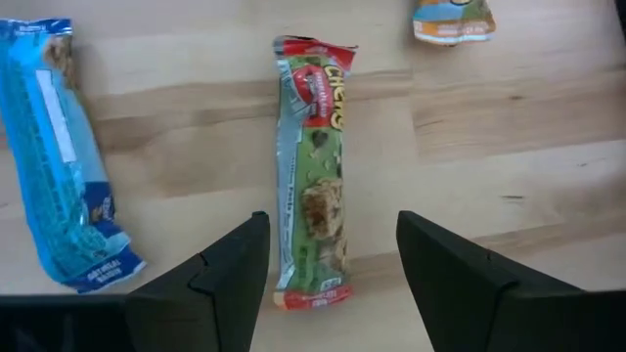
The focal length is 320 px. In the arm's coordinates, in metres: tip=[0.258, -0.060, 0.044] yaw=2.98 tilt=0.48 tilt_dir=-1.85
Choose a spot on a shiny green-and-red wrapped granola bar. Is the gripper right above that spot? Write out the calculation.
Shiny green-and-red wrapped granola bar: pixel (315, 215)
Going straight down, the gripper lands at: (328, 224)
Gap right in the image: about -0.006 m
Gap up in the image: about 0.004 m
Image right, in the arm's axes = (cos(yaw), sin(yaw)) = (cos(2.98), sin(2.98)) = (-0.987, 0.161)
Image up, in the arm's axes = (-sin(yaw), cos(yaw)) = (-0.161, -0.987)
Move = gap right * image right + gap up * image up = -0.006 * (-0.987, 0.161) + 0.004 * (-0.161, -0.987) = (0.005, -0.005) m
Goal = tip + move = (0.258, -0.060) + (0.005, -0.005) = (0.263, -0.065) m
Length of the move = sqrt(0.005^2 + (-0.005)^2) = 0.007 m
Lined up (within 0.02 m)? 0.007 < 0.02, so yes
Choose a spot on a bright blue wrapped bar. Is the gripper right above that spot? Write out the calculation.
Bright blue wrapped bar: pixel (61, 156)
Going straight down, the gripper lands at: (328, 224)
Gap right in the image: about -0.118 m
Gap up in the image: about 0.028 m
Image right, in the arm's axes = (cos(yaw), sin(yaw)) = (cos(2.98), sin(2.98)) = (-0.987, 0.161)
Image up, in the arm's axes = (-sin(yaw), cos(yaw)) = (-0.161, -0.987)
Move = gap right * image right + gap up * image up = -0.118 * (-0.987, 0.161) + 0.028 * (-0.161, -0.987) = (0.112, -0.047) m
Goal = tip + move = (0.258, -0.060) + (0.112, -0.047) = (0.370, -0.107) m
Length of the move = sqrt(0.112^2 + (-0.047)^2) = 0.121 m
Lined up (within 0.02 m)? 0.121 >= 0.02, so no
